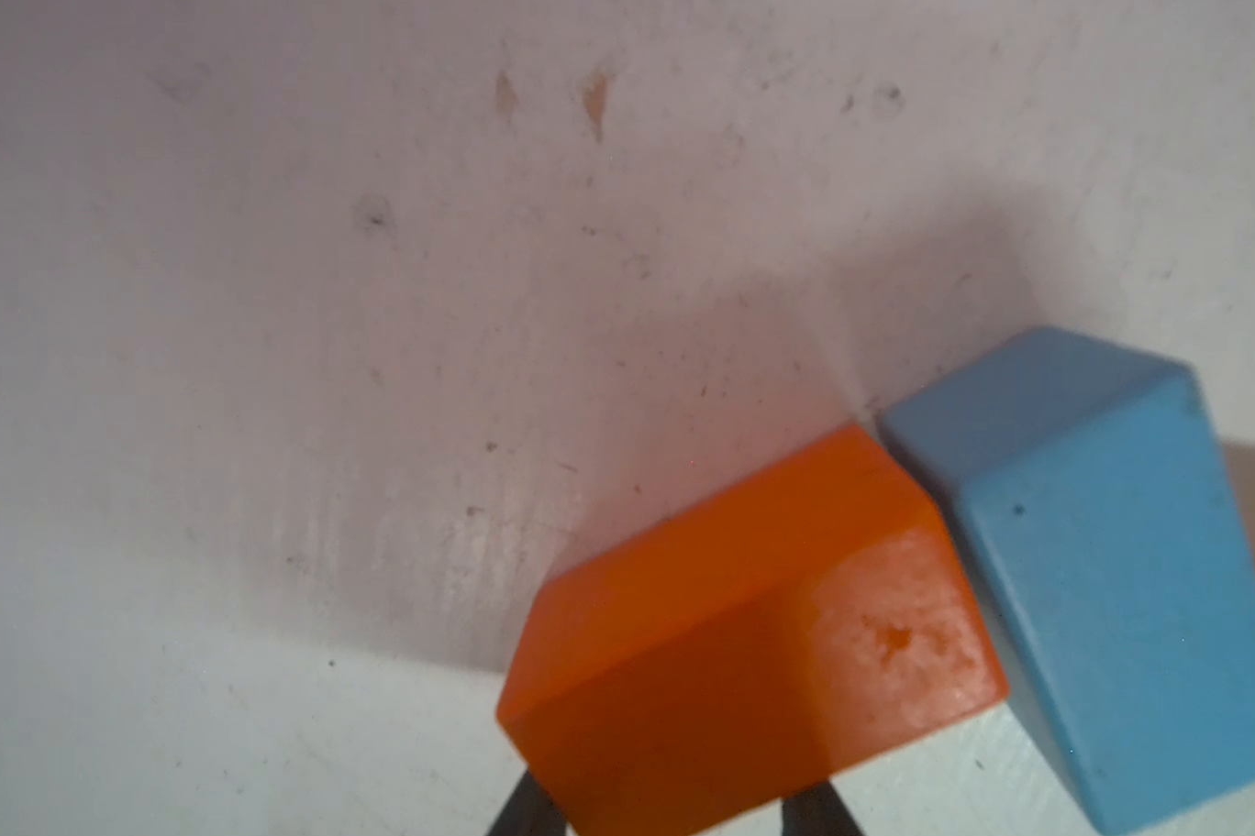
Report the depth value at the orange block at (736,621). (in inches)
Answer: Looks like 2.9 inches.
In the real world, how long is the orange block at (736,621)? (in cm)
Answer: 6.0 centimetres or so.
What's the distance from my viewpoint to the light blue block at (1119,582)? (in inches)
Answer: Roughly 2.9 inches from the viewpoint.
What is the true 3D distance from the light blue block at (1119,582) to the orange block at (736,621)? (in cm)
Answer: Somewhere around 4.6 centimetres.
